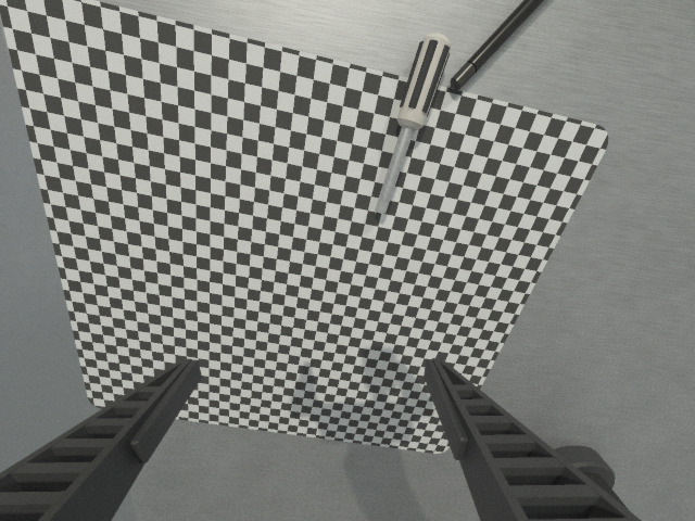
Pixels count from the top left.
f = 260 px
the spot at pixel (x=395, y=26) sideways correction = Right: 4.6 cm
the screwdriver horizontal side vs hand = Right
the screwdriver range from camera = 16.3 cm
fingertip plane to the spot at pixel (x=669, y=368) = 13.1 cm
TCP correction for the spot at pixel (x=669, y=368) = Right: 35.1 cm, down: 13.3 cm
